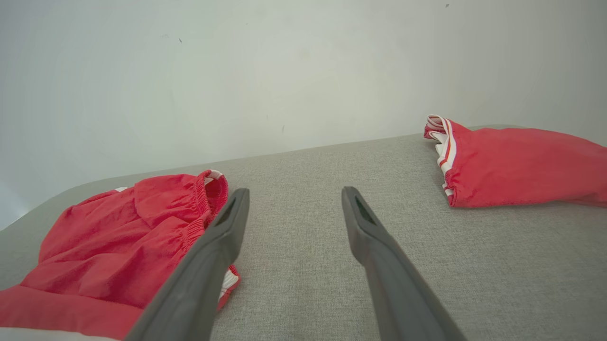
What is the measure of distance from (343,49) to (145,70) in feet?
1.583

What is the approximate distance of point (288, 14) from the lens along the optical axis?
473 millimetres

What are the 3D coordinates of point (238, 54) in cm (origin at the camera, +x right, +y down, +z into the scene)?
(-14.9, -30.5, 52.1)

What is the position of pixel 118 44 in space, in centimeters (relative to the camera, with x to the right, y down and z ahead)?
(-44.6, -34.6, 53.2)

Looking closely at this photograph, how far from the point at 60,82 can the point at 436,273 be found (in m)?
0.945

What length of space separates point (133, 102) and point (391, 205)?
27.45 inches

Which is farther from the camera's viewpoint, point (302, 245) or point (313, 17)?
point (313, 17)

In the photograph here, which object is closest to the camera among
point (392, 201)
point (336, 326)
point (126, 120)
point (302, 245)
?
point (336, 326)

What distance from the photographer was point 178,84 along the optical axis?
0.567 meters

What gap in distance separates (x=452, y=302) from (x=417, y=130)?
1.612 feet

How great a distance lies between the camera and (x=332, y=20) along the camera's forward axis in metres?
0.471

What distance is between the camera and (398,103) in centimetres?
54.0

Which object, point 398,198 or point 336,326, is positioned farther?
point 398,198

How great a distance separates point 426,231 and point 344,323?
116 mm

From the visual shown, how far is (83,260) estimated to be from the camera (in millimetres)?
231

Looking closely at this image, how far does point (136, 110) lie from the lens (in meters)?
0.613

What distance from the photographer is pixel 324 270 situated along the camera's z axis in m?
0.203

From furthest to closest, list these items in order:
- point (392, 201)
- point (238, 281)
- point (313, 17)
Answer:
point (313, 17), point (392, 201), point (238, 281)

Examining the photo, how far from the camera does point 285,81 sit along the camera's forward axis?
540 mm

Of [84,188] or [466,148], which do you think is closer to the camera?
[466,148]

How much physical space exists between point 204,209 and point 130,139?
1.950 feet

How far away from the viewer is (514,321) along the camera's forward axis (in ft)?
0.480

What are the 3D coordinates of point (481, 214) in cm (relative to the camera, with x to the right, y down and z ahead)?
(17.4, 2.6, 22.1)
